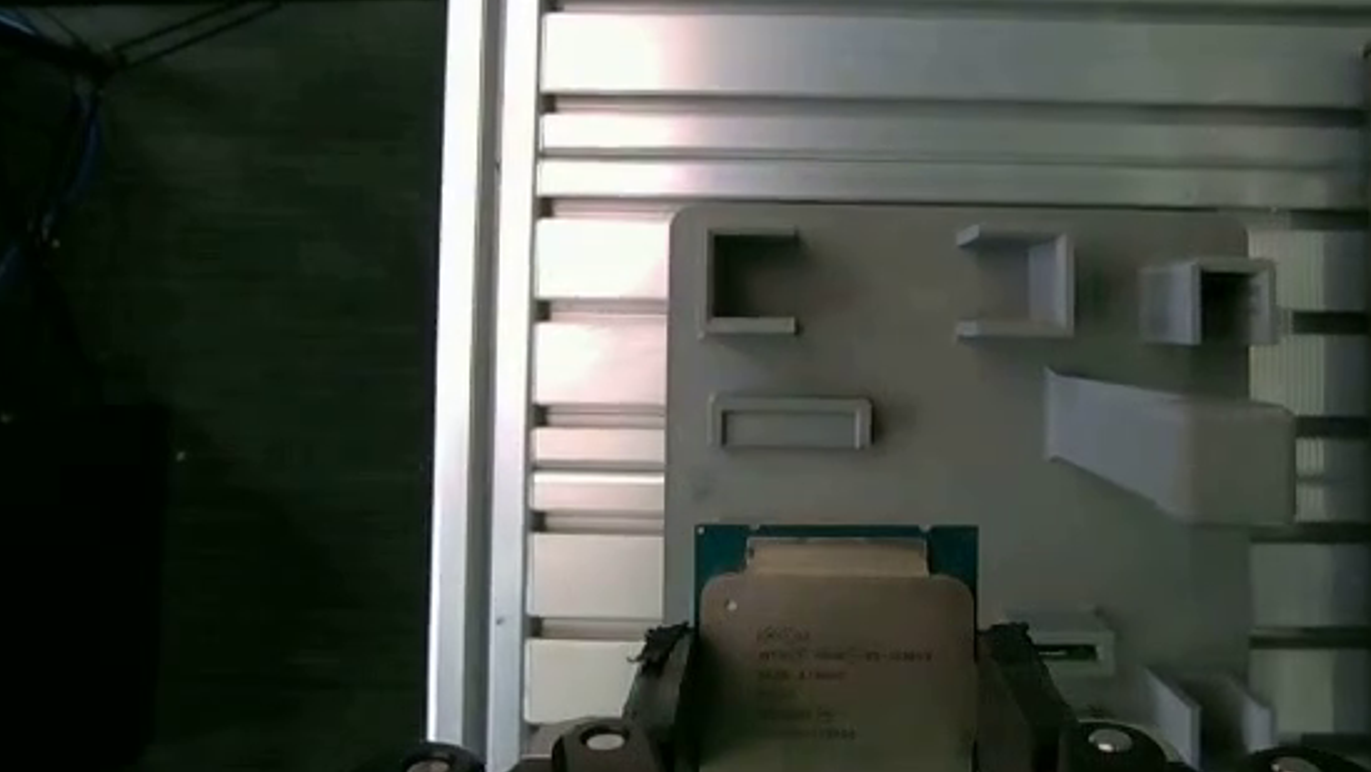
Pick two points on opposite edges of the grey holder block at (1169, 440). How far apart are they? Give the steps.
Real size ≈ 2.9 cm
Edges: (1159, 509), (1177, 393)
Apparent size = √((1177 − 1159)² + (509 − 393)²) = 117 px
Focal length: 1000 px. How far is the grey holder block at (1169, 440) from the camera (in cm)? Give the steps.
Distance = focal length × real size / apparent size = 1000 × 2.9 / 117 = 24.8 cm
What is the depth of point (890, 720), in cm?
15.1
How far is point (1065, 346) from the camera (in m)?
0.371
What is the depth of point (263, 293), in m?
1.210
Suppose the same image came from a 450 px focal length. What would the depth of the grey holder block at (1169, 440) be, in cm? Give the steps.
Distance = focal length × real size / apparent size = 450 × 2.9 / 117 = 11.2 cm
